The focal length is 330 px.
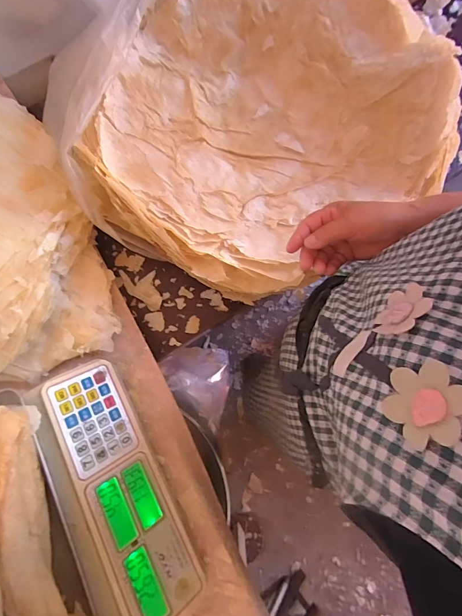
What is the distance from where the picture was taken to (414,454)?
17.7cm

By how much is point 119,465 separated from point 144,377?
0.120 m

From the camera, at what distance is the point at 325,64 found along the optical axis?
1.727 feet

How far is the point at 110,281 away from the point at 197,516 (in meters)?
0.358

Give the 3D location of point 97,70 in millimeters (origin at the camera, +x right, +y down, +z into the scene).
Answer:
(-198, -352, 443)

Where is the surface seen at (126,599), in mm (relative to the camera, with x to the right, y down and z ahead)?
(-117, 315, 400)

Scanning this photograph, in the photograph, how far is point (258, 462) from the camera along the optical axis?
1227 mm

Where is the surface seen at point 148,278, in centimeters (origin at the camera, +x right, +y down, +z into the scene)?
(-14.7, -5.5, 57.4)

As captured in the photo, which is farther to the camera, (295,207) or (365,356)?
(295,207)

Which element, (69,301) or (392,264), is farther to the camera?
(69,301)

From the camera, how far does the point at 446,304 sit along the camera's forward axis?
0.210 meters

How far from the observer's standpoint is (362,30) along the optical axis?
50.3 centimetres

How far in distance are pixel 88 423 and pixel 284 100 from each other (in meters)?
0.601

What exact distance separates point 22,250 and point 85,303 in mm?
119

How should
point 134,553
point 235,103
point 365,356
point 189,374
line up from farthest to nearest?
point 189,374 → point 235,103 → point 134,553 → point 365,356

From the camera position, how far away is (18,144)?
0.532 m

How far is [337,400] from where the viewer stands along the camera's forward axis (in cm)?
24.2

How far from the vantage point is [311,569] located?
1.170 meters

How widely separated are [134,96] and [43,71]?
0.880 ft

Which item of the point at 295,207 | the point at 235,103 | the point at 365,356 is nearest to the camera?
the point at 365,356

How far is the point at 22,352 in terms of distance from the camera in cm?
47.9

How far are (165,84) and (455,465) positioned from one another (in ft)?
2.054

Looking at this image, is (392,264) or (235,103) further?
(235,103)
